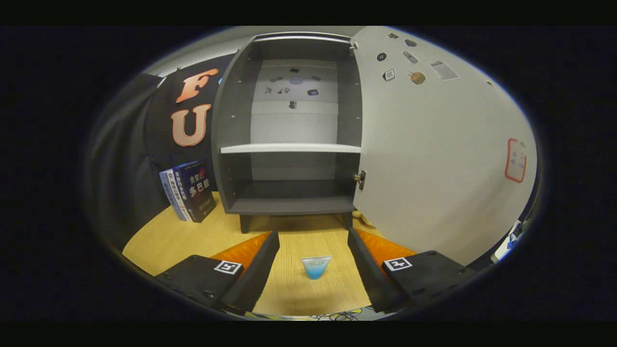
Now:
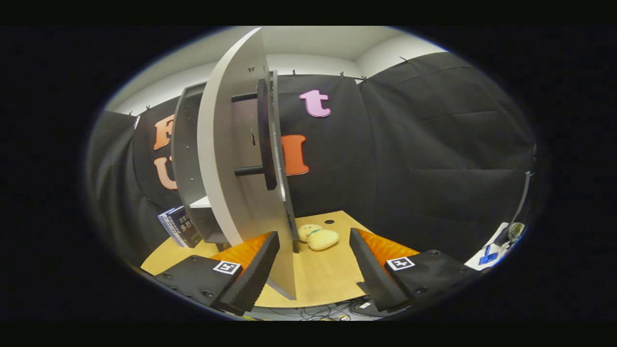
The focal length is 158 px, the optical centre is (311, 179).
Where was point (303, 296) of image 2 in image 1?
hidden
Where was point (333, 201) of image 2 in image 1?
hidden
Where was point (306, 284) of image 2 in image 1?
hidden
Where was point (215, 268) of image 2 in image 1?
on the gripper
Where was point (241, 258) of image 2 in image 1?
on the gripper
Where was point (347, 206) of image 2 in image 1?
hidden
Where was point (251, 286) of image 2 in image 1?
on the gripper
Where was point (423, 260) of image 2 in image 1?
on the gripper
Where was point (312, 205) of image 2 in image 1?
hidden
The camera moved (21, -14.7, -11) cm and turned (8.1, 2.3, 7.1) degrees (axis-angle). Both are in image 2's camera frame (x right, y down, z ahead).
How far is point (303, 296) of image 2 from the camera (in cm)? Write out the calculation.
Match in image 1: hidden, so can't triangulate
Depth ≈ 33.7 cm
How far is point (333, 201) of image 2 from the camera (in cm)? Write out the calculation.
Match in image 1: hidden, so can't triangulate
Depth ≈ 108.8 cm
